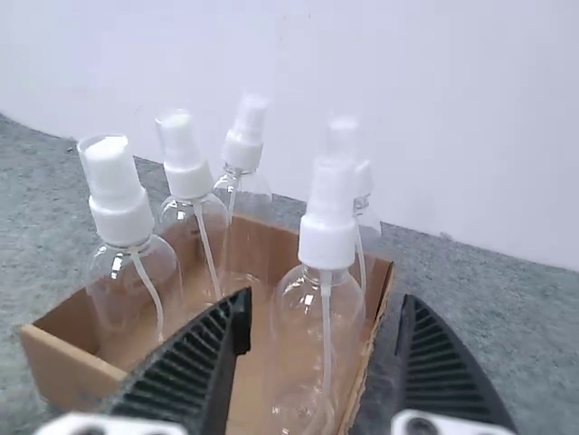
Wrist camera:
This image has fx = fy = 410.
camera depth of pixel (448, 262) = 370mm
pixel (105, 282) or pixel (392, 294) in front = Pixel (105, 282)
pixel (424, 422) or pixel (108, 312) in front = Pixel (424, 422)
depth reading for pixel (23, 307) = 280mm
pixel (415, 418) camera distance = 72mm
3D distance between pixel (392, 294) and pixel (23, 307) = 267mm
pixel (108, 312) distance from pixel (415, 418) = 159mm
